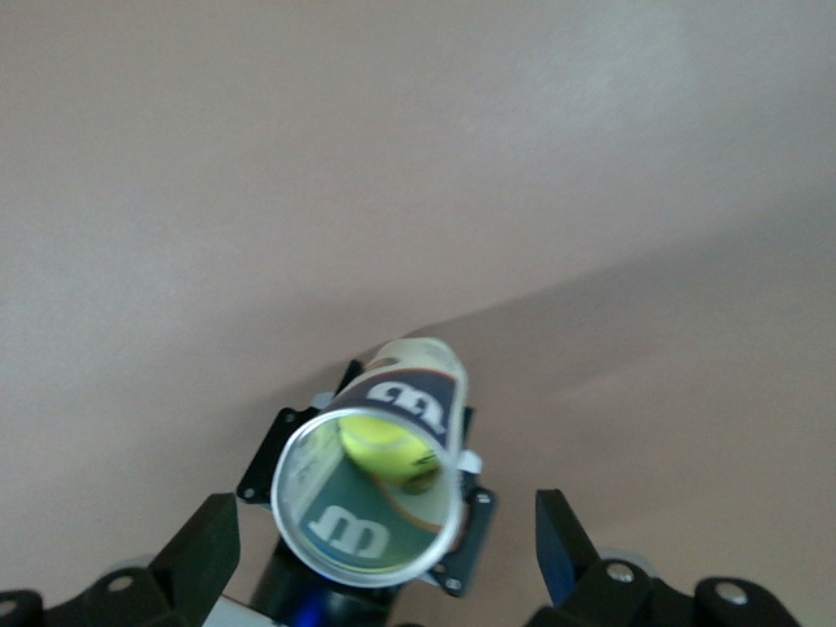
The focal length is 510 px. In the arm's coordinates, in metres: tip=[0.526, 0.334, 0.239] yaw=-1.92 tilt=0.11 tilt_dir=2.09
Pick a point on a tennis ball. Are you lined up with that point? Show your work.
Tennis ball: at (384, 446)
Spot straight below the gripper: (425, 331)
Gap right in the picture: about -0.013 m
Gap up in the picture: about -0.025 m
Picture right, in the arm's axes = (cos(yaw), sin(yaw)) = (cos(-1.92), sin(-1.92)) = (-0.342, -0.940)
Picture up, in the arm's axes = (-sin(yaw), cos(yaw)) = (0.940, -0.342)
Move = gap right * picture right + gap up * picture up = -0.013 * (-0.342, -0.940) + (-0.025) * (0.940, -0.342) = (-0.019, 0.021) m
New position = tip + move = (0.526, 0.334) + (-0.019, 0.021) = (0.507, 0.355) m
Length of the move = sqrt((-0.019)^2 + 0.021^2) = 0.028 m
Lined up (within 0.02 m)? 0.028 >= 0.02, so no
